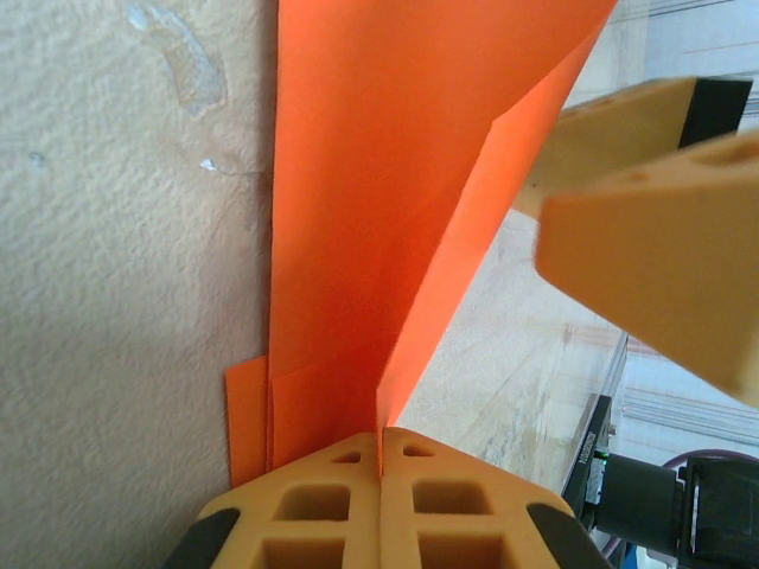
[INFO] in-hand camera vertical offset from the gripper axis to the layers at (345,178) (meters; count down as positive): -0.052
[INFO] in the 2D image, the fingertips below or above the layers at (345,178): below
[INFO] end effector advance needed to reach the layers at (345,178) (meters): 0.014
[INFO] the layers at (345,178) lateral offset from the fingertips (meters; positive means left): 0.006
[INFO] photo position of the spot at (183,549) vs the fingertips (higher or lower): lower
